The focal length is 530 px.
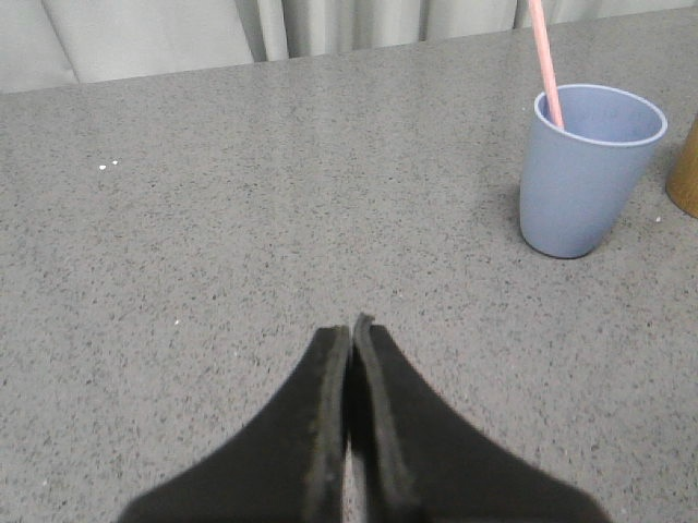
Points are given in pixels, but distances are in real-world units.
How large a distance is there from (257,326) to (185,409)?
6.7 centimetres

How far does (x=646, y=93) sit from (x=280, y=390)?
0.62 m

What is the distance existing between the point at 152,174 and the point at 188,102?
132mm

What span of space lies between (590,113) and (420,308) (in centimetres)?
18.2

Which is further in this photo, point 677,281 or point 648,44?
point 648,44

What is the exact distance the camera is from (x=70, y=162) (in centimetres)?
48.7

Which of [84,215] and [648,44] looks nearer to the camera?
[84,215]

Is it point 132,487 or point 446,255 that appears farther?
point 446,255

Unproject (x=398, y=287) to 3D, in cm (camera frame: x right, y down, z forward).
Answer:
(3.4, 3.4, 37.0)

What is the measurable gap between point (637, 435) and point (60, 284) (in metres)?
0.37

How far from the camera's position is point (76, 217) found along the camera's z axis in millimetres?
429

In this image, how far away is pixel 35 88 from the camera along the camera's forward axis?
59.2cm

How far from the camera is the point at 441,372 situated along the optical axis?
31.8cm

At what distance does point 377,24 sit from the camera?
68.7cm

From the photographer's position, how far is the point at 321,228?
0.42 meters

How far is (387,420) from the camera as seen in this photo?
7.9cm

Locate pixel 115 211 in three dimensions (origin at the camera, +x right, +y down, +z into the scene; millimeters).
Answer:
(-189, -21, 434)

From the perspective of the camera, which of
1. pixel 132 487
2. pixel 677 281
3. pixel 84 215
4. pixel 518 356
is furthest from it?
pixel 84 215

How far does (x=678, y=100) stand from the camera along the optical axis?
0.57 m

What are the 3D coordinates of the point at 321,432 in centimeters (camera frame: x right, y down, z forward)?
(-0.4, 2.7, 7.5)

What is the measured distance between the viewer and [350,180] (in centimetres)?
46.6

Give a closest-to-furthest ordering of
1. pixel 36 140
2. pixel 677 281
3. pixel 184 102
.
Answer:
pixel 677 281 → pixel 36 140 → pixel 184 102

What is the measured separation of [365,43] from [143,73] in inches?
11.13
